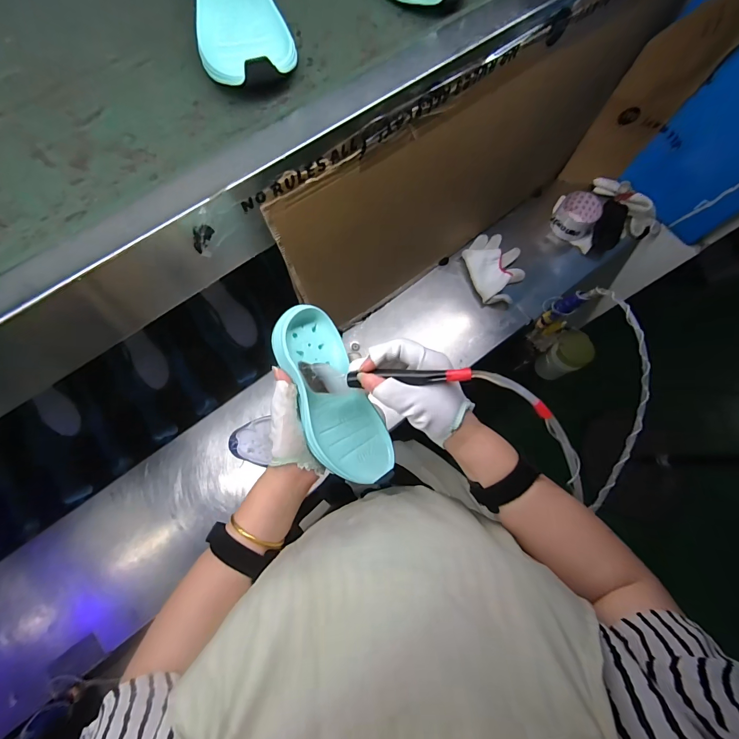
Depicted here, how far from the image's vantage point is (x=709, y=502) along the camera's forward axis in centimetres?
99.1

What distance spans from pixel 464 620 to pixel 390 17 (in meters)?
0.534

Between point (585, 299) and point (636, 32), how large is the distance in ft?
1.262

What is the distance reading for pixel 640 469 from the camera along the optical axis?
1098mm

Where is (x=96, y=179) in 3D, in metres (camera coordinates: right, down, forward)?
(-0.236, -0.165, 0.297)

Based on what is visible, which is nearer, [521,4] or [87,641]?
[521,4]

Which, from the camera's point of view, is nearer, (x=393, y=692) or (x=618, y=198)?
(x=393, y=692)

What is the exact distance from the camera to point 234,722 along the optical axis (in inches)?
7.16

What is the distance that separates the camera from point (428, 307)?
0.716 metres

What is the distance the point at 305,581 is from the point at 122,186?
1.170 feet

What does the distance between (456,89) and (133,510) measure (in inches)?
30.68

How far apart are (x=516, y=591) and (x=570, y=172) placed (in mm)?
853

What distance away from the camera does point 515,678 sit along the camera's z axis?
18.0 cm

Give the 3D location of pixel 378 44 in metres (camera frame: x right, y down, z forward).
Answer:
(0.009, -0.323, 0.342)

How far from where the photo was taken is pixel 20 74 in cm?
32.6

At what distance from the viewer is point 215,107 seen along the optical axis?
0.318 meters

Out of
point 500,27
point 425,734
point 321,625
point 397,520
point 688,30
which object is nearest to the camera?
point 425,734

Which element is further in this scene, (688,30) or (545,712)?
(688,30)

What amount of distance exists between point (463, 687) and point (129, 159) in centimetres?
45.4

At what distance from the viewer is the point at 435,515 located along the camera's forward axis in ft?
1.022

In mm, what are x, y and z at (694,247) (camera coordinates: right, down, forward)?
(668, -252, 707)

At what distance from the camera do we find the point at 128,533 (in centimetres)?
59.4

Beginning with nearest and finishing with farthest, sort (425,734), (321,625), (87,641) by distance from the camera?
(425,734), (321,625), (87,641)
